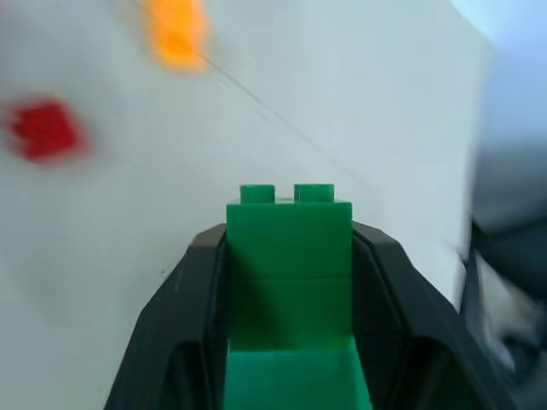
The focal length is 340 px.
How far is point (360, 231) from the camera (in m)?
0.08
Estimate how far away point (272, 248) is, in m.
0.08
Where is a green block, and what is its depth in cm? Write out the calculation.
Location: (289, 245)
Edge pixels: (288, 199), (290, 349)
Size in pixels = √((290 - 288)² + (349 - 199)²) = 150 px
Physical size ≈ 3.8 cm
Depth = focal length × physical size / size in pixels = 340 × 3.8 / 150 = 8.6 cm
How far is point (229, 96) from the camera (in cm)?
26.6
